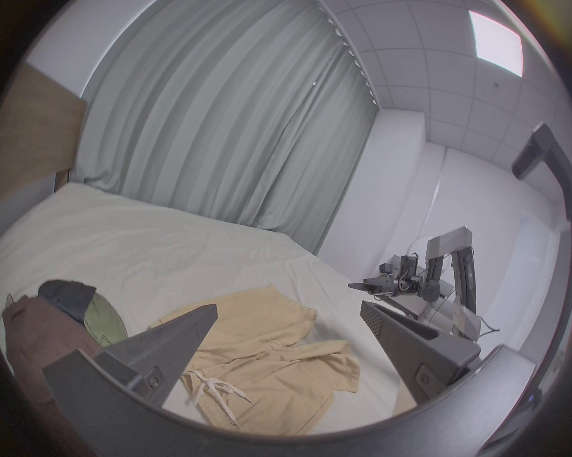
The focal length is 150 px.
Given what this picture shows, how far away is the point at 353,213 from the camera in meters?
2.146

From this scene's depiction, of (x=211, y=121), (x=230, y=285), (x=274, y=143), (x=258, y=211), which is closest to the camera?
(x=230, y=285)

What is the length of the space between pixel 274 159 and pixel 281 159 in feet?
0.235

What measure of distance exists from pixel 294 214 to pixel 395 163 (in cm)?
166.2

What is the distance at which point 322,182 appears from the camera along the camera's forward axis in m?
1.880

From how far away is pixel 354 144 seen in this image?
6.331 ft

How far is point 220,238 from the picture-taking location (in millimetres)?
890

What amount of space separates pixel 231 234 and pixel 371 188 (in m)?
1.981

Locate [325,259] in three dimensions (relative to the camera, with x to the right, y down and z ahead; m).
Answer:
(0.599, 0.470, 2.302)

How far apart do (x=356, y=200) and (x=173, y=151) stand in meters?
2.206

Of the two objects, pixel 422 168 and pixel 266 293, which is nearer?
pixel 266 293

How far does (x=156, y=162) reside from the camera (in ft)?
2.514

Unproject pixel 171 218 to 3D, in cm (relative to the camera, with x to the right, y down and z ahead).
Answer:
(-67.6, -5.9, 78.8)

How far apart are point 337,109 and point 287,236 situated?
163.0cm

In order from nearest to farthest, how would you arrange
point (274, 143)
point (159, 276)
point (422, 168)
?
point (159, 276)
point (274, 143)
point (422, 168)

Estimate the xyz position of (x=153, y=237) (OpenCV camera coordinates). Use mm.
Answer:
(-560, 37, 529)

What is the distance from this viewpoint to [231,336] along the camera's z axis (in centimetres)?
29.8

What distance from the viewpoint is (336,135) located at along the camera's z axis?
1.641 metres

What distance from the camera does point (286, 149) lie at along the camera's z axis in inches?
50.78

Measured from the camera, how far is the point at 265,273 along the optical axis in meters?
0.723

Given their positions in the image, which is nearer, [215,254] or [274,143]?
[215,254]

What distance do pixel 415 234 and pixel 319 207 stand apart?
65.43 inches

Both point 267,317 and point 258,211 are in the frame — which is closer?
point 267,317
